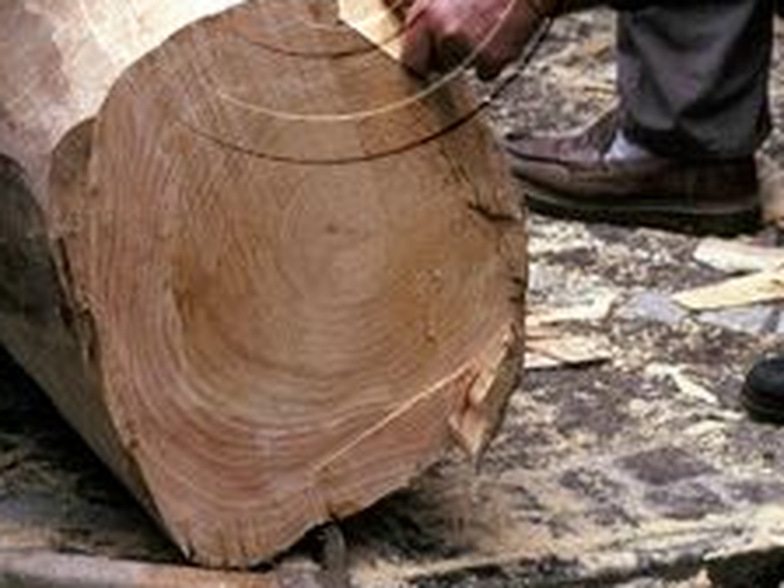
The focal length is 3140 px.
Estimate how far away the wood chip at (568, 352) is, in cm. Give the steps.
Opposite edges: (526, 351), (612, 349)
True size ~ 13.5 cm
Size in the image = sqrt((612 - 526)**2 + (351 - 349)**2) = 86 px
Distance from the camera = focal length * true size / size in the image = 3140 * 13.5 / 86 = 492.9 cm
